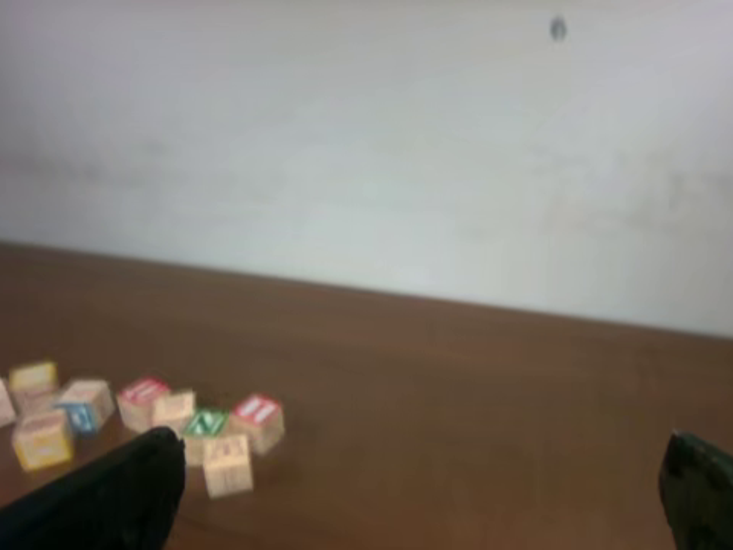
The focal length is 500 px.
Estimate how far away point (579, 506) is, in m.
0.366
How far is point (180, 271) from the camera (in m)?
0.735
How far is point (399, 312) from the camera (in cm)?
64.2
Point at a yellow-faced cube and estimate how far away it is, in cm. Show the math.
Position in the image: (43, 434)
Endpoints: (37, 413), (48, 465)
Apparent size = √((48 - 37)² + (465 - 413)²) = 53 px
True size ≈ 4.2 cm
Distance = focal length · true size / apparent size = 500 · 4.2 / 53 = 39.6 cm
